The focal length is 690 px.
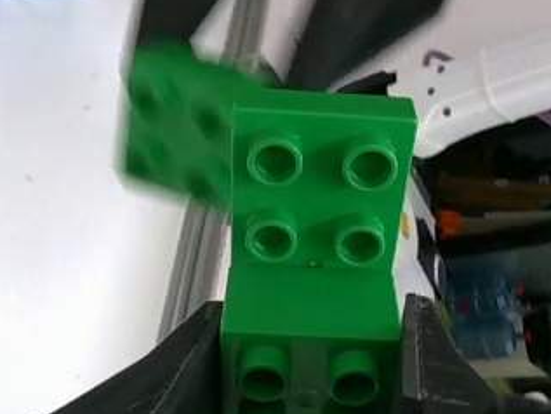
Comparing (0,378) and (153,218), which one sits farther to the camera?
(153,218)

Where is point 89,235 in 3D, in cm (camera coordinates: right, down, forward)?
(-11.5, 1.8, 42.6)

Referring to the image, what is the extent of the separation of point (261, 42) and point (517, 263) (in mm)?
4019

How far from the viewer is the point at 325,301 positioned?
0.398 feet

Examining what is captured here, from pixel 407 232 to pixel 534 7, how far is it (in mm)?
355

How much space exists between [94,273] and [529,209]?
4.170 metres

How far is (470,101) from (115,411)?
1.546ft

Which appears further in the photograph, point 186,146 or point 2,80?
point 2,80

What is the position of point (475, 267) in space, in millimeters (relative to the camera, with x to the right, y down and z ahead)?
(1290, 388, 4342)

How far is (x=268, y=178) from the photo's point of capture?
11.8 cm

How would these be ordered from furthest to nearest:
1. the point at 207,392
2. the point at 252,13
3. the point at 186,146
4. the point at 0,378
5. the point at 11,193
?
1. the point at 252,13
2. the point at 11,193
3. the point at 0,378
4. the point at 186,146
5. the point at 207,392

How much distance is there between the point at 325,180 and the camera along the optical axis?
12.0 cm

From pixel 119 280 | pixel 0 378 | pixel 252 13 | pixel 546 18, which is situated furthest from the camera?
pixel 546 18

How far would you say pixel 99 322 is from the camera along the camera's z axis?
41.8 centimetres

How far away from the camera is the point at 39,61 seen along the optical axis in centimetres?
41.9

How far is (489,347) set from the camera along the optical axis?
13.711ft

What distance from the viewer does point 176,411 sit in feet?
0.306

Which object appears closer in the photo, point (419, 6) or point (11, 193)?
point (419, 6)

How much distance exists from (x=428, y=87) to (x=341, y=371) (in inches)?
17.87

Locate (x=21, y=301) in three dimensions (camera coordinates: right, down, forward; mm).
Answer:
(-136, 51, 369)

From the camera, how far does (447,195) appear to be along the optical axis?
170.53 inches

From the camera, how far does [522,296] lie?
4.417 meters

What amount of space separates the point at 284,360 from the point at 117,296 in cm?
33.8
